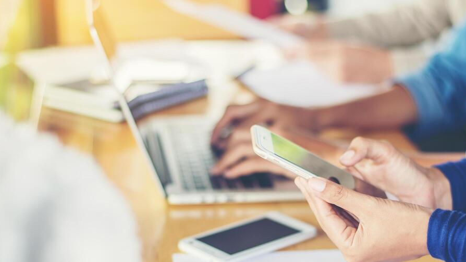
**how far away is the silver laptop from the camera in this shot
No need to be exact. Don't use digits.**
one hundred twenty-nine centimetres

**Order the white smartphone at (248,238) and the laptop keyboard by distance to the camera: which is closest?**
the white smartphone

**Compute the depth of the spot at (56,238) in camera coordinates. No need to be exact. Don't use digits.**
seventy centimetres

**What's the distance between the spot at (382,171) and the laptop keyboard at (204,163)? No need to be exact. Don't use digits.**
twenty-four centimetres

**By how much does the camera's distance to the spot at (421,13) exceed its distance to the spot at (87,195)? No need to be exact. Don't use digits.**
one hundred fourteen centimetres

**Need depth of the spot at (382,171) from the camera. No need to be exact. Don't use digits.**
one hundred eight centimetres

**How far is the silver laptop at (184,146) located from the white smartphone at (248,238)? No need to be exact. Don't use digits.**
twenty-six centimetres

